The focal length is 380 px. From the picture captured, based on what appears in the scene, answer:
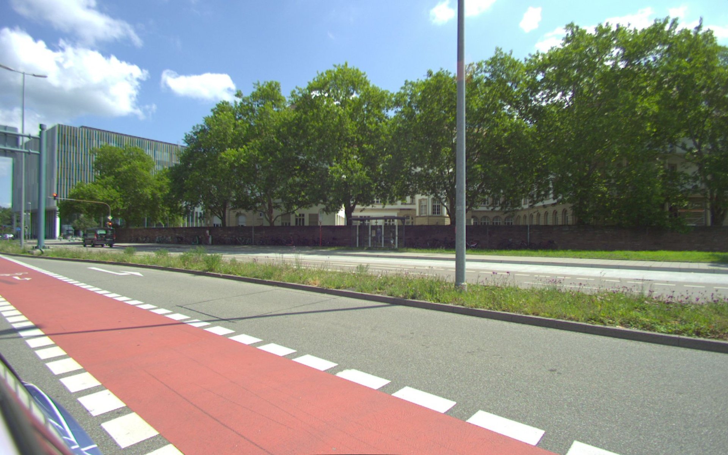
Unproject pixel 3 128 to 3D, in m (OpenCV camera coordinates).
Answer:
(-20.33, -5.45, 21.71)

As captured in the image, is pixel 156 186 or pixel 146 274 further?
pixel 156 186

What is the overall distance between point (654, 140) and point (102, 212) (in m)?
78.9

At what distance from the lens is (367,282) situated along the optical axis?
8737 mm

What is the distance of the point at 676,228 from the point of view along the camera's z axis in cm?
3049

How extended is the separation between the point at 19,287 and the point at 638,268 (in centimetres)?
2150

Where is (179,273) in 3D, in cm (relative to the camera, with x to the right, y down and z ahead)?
(-616, 160, 1304)

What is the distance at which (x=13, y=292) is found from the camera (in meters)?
9.54

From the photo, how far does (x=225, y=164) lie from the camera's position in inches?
1425

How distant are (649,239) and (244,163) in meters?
36.4

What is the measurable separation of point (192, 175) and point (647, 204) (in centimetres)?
4134

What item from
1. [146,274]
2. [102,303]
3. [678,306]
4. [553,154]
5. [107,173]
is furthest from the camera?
[107,173]

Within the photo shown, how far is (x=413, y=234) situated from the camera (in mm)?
37294

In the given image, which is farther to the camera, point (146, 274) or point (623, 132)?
point (623, 132)

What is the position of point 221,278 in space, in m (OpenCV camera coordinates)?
(-4.14, 1.54, 11.46)

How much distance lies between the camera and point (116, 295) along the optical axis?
883 cm

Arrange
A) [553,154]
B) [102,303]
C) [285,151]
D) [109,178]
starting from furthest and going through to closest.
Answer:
[109,178]
[285,151]
[553,154]
[102,303]

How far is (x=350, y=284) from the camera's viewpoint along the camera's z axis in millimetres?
8889

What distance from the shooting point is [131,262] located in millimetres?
15822

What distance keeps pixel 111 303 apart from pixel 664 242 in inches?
1569

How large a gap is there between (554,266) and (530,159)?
52.9ft

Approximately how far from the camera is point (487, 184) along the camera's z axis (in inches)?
1292

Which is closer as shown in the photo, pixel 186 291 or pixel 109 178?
pixel 186 291
